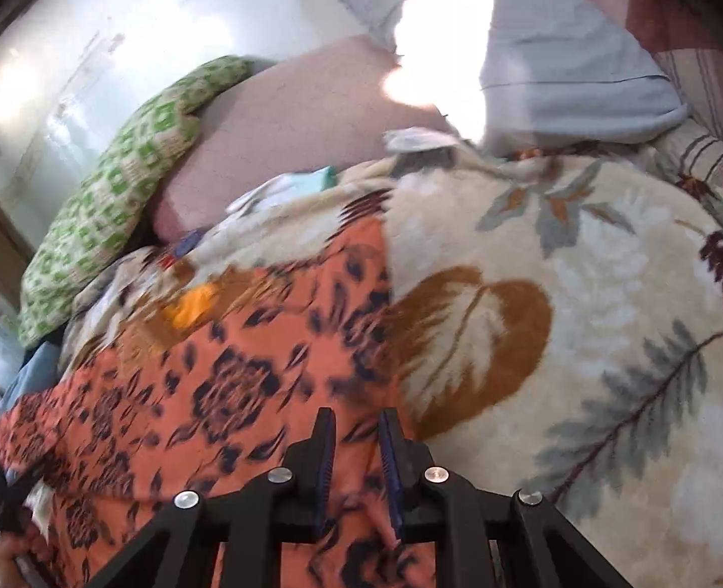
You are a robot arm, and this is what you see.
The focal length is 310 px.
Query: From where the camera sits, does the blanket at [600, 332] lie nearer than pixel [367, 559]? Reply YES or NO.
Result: NO
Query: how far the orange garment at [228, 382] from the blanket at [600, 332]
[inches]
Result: Approx. 10.2 in
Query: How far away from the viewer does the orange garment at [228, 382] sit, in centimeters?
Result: Approx. 20.4 cm
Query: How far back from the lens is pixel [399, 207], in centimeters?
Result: Approx. 30.0 cm
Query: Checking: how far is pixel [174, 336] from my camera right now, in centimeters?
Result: Approx. 27.4 cm
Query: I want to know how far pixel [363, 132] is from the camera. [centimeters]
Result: Approx. 36.8 cm
